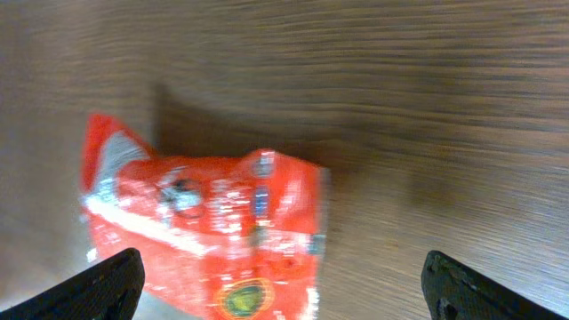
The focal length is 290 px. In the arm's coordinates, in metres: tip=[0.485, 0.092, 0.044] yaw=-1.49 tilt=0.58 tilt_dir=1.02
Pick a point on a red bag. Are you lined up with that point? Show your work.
Red bag: pixel (220, 217)
Where the gripper would land: (318, 233)
Error right in the image: about -0.041 m
Error up in the image: about 0.005 m
Image right, in the arm's axes = (cos(yaw), sin(yaw)) = (cos(-1.49), sin(-1.49)) = (0.081, -0.997)
Image up, in the arm's axes = (-sin(yaw), cos(yaw)) = (0.997, 0.081)
Move = error right * image right + error up * image up = -0.041 * (0.081, -0.997) + 0.005 * (0.997, 0.081) = (0.002, 0.041) m
Goal = tip + move = (0.485, 0.092) + (0.002, 0.041) = (0.487, 0.133) m
Length of the move = sqrt(0.002^2 + 0.041^2) = 0.041 m
Lined up (within 0.02 m)? 0.041 >= 0.02, so no
